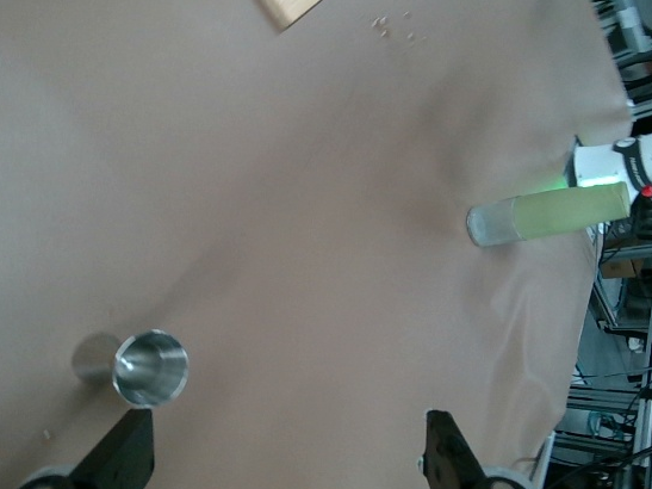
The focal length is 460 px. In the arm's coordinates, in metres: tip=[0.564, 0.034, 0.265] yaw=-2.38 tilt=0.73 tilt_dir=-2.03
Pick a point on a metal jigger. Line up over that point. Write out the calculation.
Metal jigger: pixel (146, 369)
Where the gripper would land: (130, 372)
Offset right in the picture: about 0.009 m
Offset up in the picture: about 0.001 m
Picture right, in the arm's axes = (cos(yaw), sin(yaw)) = (cos(-2.38), sin(-2.38)) = (-0.724, -0.690)
Picture up, in the arm's axes = (-sin(yaw), cos(yaw)) = (0.690, -0.724)
Move = offset right * picture right + offset up * picture up = 0.009 * (-0.724, -0.690) + 0.001 * (0.690, -0.724) = (-0.006, -0.007) m
Target = tip + move = (0.564, 0.034) + (-0.006, -0.007) = (0.558, 0.027) m
Length of the move = sqrt((-0.006)^2 + (-0.007)^2) = 0.009 m
Lined up before moving (within 0.02 m)? 0.009 < 0.02, so yes
